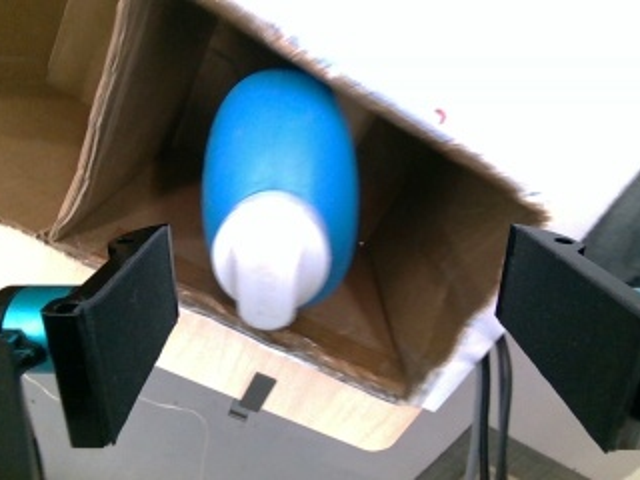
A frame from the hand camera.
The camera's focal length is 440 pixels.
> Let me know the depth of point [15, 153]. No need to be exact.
Looks like 7 inches.
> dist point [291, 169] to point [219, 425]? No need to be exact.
Around 50 inches.
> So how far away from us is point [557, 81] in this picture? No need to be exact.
That's 11 inches.
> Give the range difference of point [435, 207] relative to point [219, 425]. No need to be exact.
Around -39 inches, I think.
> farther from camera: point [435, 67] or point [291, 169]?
Point [435, 67] is the more distant one.
